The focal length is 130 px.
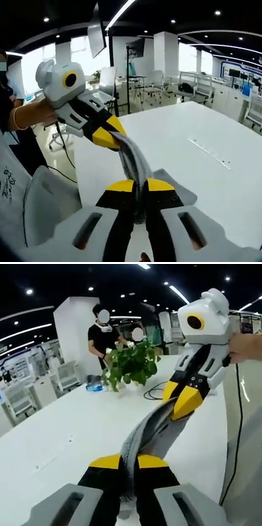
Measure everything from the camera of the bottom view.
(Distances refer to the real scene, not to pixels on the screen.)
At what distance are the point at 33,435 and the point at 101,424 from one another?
433 mm

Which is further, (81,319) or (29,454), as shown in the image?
(81,319)

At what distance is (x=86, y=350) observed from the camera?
300.2 cm

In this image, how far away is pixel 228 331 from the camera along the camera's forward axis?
135mm

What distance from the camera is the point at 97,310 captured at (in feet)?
5.011

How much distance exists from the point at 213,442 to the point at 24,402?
9.128 feet

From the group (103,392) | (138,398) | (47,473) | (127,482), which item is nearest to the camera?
(127,482)

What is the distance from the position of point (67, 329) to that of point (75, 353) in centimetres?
74.1

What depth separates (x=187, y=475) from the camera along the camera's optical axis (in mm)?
295

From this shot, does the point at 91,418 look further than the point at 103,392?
No

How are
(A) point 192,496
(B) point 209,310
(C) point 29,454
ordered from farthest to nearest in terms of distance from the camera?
(C) point 29,454 → (B) point 209,310 → (A) point 192,496

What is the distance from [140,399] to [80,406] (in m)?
0.389

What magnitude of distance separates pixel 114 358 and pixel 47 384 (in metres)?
2.174

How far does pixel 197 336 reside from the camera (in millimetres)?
171

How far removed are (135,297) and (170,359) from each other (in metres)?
3.741

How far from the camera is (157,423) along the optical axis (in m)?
0.145

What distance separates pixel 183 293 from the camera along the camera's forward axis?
133.16 inches

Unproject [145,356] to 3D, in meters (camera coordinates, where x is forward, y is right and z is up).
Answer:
(0.745, 0.083, 0.221)

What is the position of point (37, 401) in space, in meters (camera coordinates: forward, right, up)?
(2.212, -1.915, -0.143)

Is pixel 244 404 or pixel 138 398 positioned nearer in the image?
pixel 138 398

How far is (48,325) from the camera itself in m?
3.941

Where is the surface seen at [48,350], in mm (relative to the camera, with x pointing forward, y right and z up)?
(5139, -3921, 2117)

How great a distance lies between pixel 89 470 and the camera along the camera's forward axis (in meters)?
0.076
